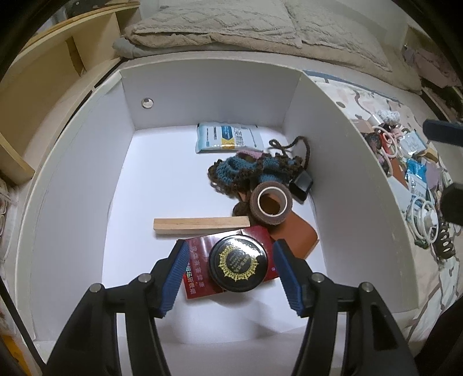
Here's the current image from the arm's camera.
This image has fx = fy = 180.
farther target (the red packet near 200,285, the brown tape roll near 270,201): brown tape roll
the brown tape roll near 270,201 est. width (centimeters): 4.0
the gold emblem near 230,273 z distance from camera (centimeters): 12.2
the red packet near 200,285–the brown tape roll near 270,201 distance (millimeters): 101
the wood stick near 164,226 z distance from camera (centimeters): 16.0
